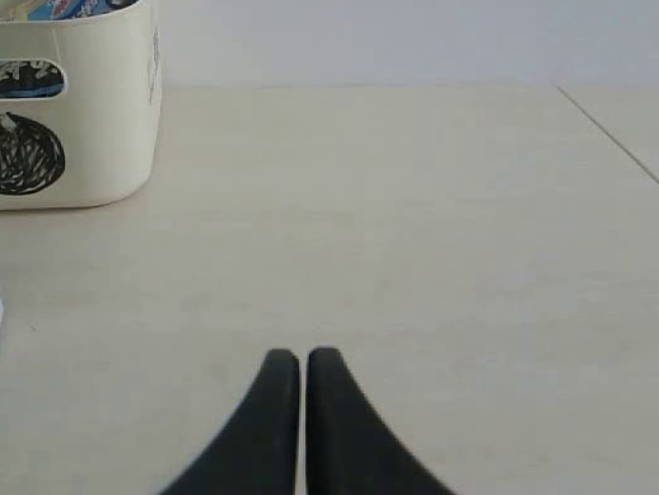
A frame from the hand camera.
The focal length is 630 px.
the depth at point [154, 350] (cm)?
Around 35.5 cm.
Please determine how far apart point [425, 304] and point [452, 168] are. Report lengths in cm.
18.0 cm or so.
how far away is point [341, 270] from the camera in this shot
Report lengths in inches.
I'd say 16.5 in.
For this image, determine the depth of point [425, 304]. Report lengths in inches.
It's 15.6 in away.
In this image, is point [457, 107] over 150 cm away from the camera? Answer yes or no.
no
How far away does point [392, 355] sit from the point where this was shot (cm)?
About 36.0 cm.
